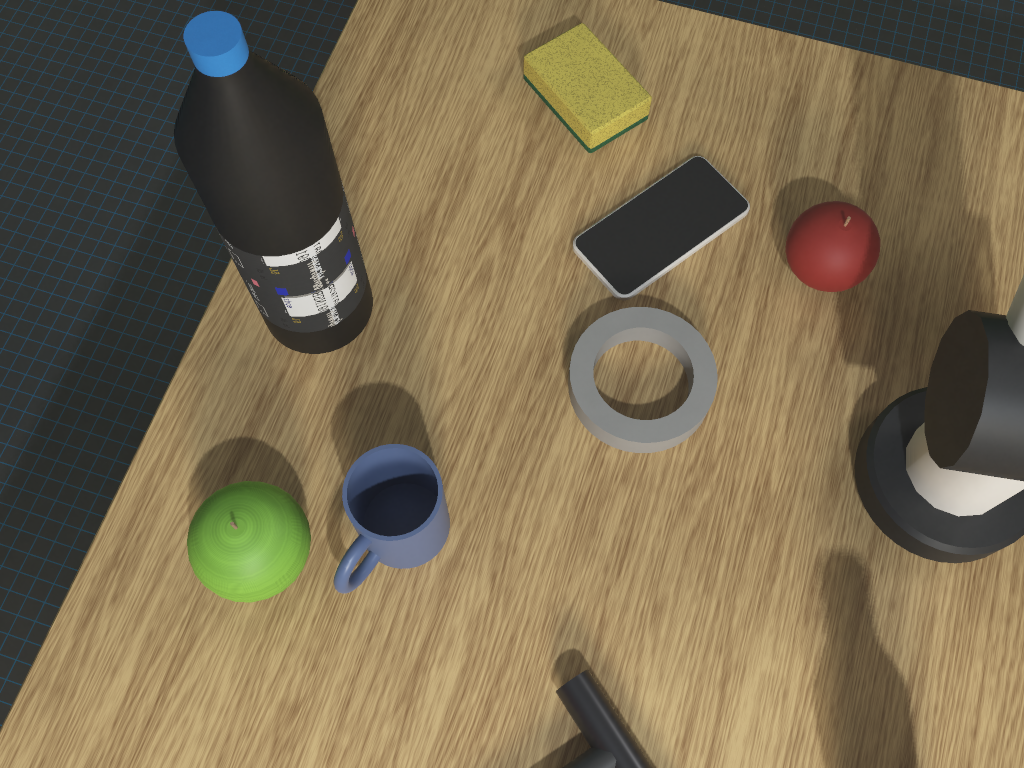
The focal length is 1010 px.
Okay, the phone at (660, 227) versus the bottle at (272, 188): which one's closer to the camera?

the bottle

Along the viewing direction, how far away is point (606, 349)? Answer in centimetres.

79.4 cm

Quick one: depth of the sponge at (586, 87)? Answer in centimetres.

85.8 cm

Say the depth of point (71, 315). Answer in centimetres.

178.4 cm

